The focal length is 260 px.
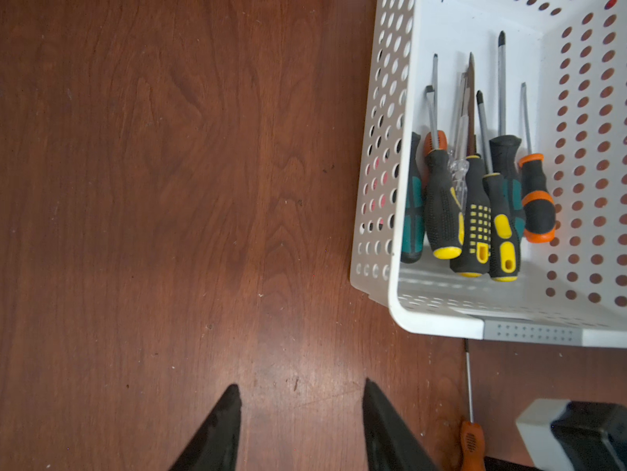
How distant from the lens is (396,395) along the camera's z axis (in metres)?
0.236

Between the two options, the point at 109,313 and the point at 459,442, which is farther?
the point at 459,442

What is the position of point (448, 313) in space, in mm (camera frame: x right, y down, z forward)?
(85, 46, 168)

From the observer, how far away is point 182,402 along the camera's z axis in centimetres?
19.5

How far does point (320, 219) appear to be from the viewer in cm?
22.7

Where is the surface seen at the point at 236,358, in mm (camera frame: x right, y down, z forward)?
(-62, 92, 205)

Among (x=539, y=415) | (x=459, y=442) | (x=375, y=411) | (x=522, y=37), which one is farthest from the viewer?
(x=522, y=37)

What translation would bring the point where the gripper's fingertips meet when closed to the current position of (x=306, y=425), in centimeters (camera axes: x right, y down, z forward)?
(-0.2, 9.5, 12.4)

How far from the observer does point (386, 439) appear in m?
0.068

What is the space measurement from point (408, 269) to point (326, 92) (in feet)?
0.539

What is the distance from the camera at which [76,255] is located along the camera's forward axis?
0.601ft

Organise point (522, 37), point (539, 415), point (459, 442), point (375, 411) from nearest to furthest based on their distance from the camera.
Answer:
point (375, 411) < point (539, 415) < point (459, 442) < point (522, 37)

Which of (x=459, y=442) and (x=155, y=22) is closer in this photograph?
(x=155, y=22)

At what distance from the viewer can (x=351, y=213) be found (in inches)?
9.20

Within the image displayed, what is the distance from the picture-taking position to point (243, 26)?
0.220 metres

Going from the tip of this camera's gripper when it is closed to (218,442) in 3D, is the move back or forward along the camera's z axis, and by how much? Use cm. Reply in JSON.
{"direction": "back", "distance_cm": 2.7}

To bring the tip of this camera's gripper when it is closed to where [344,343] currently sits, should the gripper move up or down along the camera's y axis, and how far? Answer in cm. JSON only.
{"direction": "down", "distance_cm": 3.4}

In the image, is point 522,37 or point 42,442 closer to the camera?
point 42,442

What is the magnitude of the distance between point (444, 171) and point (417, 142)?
32 millimetres

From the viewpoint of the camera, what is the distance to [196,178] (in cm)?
20.5

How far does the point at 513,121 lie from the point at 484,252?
154 mm

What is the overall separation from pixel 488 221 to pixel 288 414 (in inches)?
8.61

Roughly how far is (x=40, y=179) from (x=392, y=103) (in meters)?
0.251

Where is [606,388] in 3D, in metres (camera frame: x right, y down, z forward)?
(0.318, 0.155, 0.293)

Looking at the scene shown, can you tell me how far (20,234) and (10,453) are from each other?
0.460 ft

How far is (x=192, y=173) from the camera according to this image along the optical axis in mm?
204

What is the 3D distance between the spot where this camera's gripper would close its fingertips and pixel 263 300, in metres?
0.126
